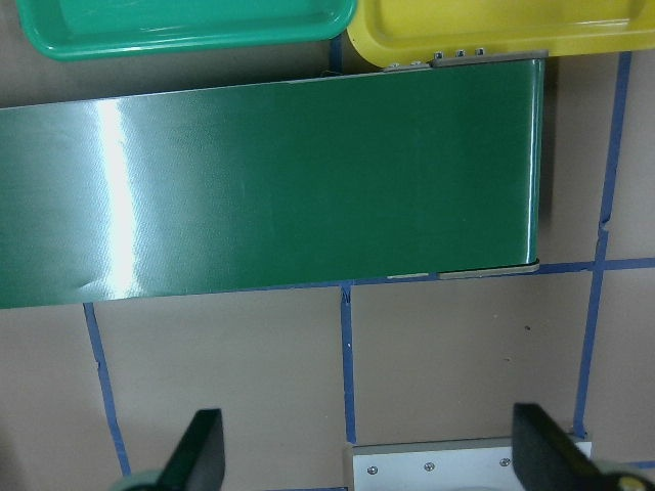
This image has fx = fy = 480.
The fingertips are 28.1 centimetres off the tabletop.
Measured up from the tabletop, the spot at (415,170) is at 6.8 centimetres.
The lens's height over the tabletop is 41.4 centimetres.
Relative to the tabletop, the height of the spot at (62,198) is 6.8 centimetres.
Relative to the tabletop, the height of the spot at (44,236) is 7.0 centimetres.
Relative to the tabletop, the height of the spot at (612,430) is 0.0 centimetres.
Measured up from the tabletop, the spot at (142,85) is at 0.0 centimetres.
